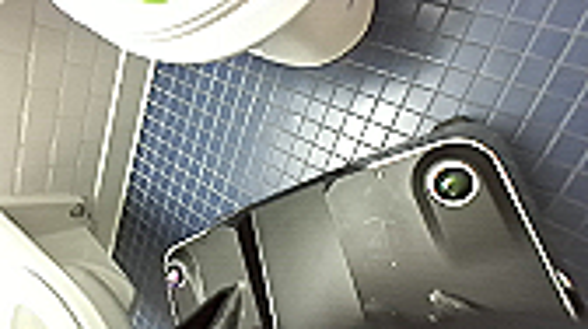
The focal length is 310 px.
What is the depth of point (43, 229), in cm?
94.4
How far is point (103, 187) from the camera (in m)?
1.094
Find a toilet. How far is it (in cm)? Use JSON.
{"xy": [299, 33], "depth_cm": 48.7}
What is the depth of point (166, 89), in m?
1.015
